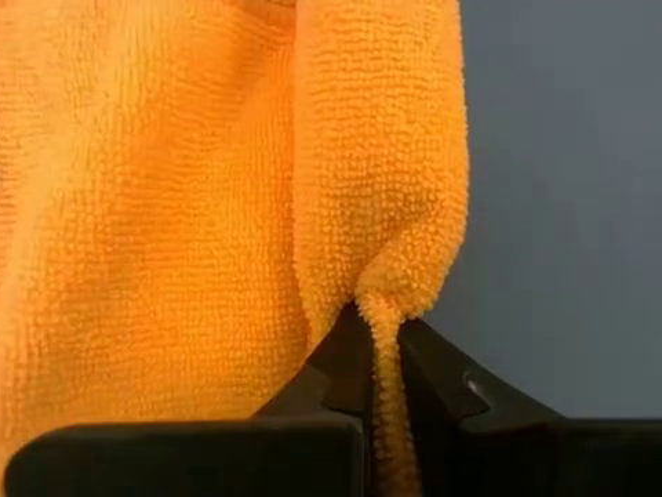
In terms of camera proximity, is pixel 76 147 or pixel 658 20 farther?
pixel 658 20

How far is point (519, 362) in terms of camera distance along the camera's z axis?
13.0cm

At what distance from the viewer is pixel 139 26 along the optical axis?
0.114 m

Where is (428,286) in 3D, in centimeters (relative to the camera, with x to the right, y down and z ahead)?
(2.1, 0.8, 9.8)

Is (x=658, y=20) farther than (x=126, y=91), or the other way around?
(x=658, y=20)

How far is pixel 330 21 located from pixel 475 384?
0.083 metres

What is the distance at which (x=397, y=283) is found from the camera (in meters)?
0.096

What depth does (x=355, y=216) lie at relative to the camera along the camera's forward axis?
10.0cm

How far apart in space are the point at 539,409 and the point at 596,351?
92 mm

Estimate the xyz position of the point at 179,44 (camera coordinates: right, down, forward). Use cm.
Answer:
(-3.9, -5.3, 11.6)

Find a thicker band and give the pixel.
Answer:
(382, 164)

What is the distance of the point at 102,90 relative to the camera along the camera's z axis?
113mm

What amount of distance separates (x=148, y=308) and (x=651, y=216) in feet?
0.518

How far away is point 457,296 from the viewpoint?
0.130 metres

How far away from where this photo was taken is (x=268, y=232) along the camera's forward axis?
11.6 centimetres

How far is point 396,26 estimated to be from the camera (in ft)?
0.328

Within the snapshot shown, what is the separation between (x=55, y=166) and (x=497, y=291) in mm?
123
